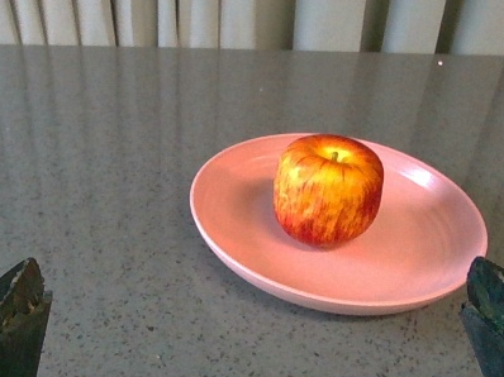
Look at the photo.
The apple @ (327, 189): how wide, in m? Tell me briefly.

Edge to edge, the apple @ (327, 189) spans 0.067 m.

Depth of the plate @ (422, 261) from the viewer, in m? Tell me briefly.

From where the picture was taken, the plate @ (422, 261) is about 0.324 m away.

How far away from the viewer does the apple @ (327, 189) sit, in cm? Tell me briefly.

Seen from the camera, the apple @ (327, 189) lies at a depth of 29.9 cm.

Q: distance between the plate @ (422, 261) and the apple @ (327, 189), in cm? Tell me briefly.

A straight line from the plate @ (422, 261) to the apple @ (327, 189) would be 8.7 cm long.

